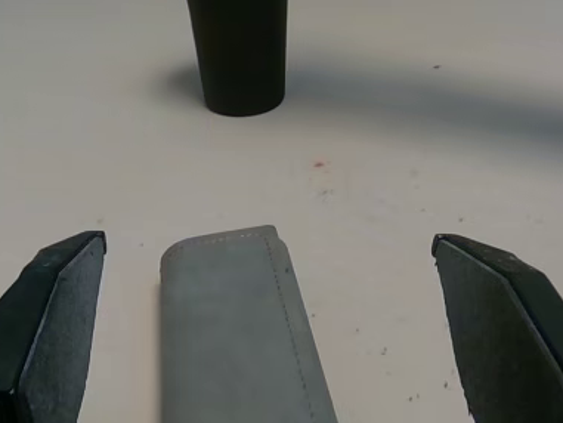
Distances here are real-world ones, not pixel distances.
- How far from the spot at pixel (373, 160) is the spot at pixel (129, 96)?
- approx 204 mm
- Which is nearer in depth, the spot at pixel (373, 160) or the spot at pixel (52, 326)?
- The spot at pixel (52, 326), by the look of it.
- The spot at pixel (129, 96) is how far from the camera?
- Approximately 445 mm.
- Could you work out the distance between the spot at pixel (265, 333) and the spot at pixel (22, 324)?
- My estimate is 136 mm.
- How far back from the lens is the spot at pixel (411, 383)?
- About 227 mm.
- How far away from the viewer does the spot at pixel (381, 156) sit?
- 360 mm from the camera.
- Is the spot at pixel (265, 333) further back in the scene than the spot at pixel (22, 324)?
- Yep.
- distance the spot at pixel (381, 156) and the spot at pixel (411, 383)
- It's about 166 mm.
